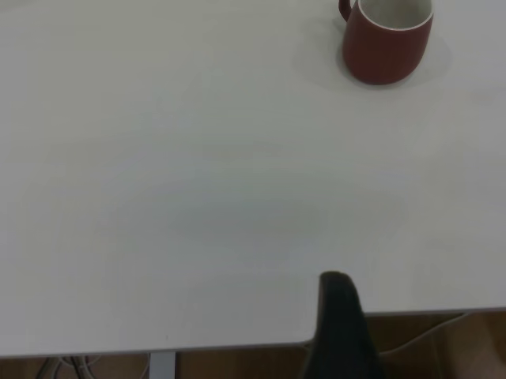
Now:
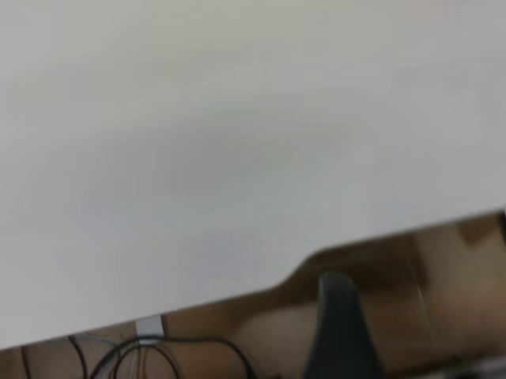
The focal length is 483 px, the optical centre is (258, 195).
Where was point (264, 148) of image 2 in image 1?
[313, 208]
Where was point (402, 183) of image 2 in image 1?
[443, 263]
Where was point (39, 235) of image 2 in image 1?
[94, 254]
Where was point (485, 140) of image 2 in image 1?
out of view
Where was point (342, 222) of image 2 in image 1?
[380, 290]
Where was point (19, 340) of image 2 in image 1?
[53, 349]
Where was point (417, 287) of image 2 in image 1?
out of view
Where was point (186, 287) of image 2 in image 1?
[219, 326]
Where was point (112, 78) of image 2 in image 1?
[186, 127]
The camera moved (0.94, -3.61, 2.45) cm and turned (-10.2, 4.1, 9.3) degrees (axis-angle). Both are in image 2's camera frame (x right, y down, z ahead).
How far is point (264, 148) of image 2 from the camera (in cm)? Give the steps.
Match in image 1: (313, 208)
Lens distortion: small
With the camera's turn undone = (313, 208) rotated by (10.2, -4.1, -9.3) degrees = (273, 116)
Disparity in y = 116 - 148 = -32 px
Pixels from centre = 116 - 195 = -79 px
Depth = (focal length * move down - pixels from centre * move ahead) / disparity = (483 * (-3.61) - (-79) * 2.45) / (-32) = (-1743.63 - (-193.55)) / (-32) = -1550.08 / (-32) = 48.4 cm
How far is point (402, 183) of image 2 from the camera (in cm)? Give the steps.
Match in image 1: (443, 263)
Lens distortion: small
With the camera's turn undone = (443, 263) rotated by (10.2, -4.1, -9.3) degrees = (405, 149)
Disparity in y = 149 - 183 = -34 px
Pixels from centre = 149 - 195 = -46 px
Depth = (focal length * move down - pixels from centre * move ahead) / disparity = (483 * (-3.61) - (-46) * 2.45) / (-34) = (-1743.63 - (-112.7)) / (-34) = -1630.93 / (-34) = 48.0 cm
